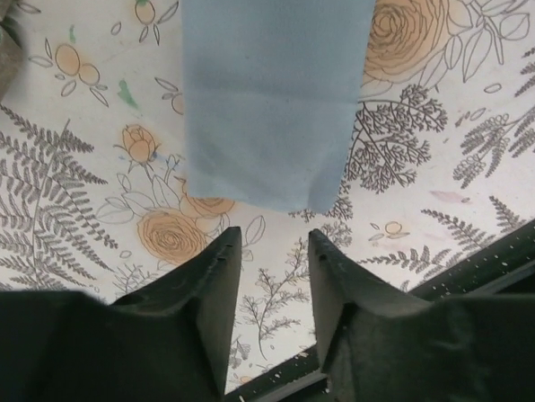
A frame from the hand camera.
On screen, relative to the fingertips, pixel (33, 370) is lower.
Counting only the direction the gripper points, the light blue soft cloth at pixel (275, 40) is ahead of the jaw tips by 4 centimeters.
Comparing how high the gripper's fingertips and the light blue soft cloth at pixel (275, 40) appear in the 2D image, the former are lower.
